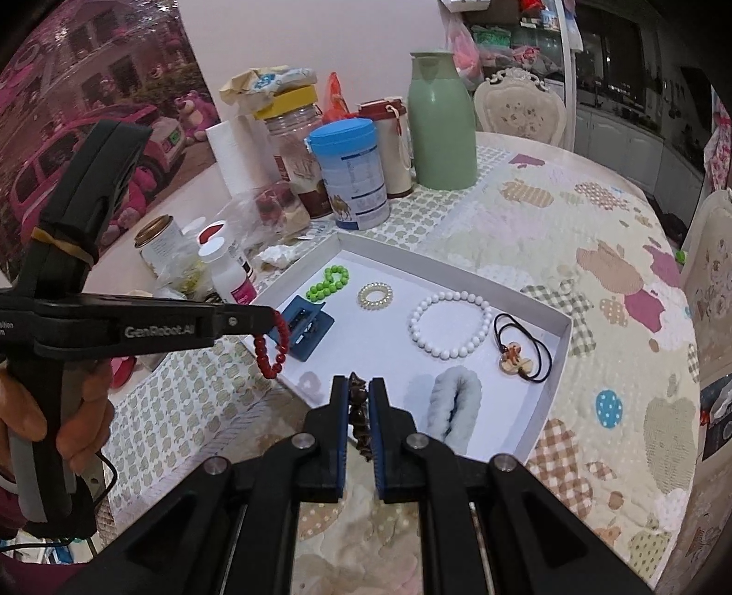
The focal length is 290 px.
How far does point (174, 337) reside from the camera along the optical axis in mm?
88

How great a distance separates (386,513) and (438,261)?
27.0 cm

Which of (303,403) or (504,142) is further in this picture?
(504,142)

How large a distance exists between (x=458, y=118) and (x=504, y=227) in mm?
217

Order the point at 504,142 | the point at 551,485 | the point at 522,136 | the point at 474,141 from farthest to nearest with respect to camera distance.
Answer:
the point at 522,136 → the point at 504,142 → the point at 474,141 → the point at 551,485

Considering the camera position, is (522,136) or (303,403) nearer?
(303,403)

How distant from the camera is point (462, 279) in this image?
316 mm

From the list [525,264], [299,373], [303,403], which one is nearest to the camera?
[303,403]

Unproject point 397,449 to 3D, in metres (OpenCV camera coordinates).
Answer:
(0.009, 0.043, 0.072)

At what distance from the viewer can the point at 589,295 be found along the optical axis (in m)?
0.285

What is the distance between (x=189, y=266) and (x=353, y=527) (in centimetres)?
42.9

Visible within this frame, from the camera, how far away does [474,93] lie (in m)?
1.081

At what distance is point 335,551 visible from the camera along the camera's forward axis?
0.530 ft

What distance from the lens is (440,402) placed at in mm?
198

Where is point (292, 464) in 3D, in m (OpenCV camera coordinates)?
(-0.019, 0.043, 0.062)

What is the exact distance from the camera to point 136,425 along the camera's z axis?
0.877 ft

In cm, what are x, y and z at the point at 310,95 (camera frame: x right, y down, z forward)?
(-9.2, -35.6, 39.8)

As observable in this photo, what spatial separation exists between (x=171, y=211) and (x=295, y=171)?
9.57 inches

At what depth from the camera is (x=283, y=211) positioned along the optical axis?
45.3cm

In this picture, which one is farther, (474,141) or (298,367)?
(474,141)

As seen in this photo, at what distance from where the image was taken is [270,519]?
4.3cm

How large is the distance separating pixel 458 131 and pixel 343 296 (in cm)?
36.6

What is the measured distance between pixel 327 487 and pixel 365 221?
43.1cm
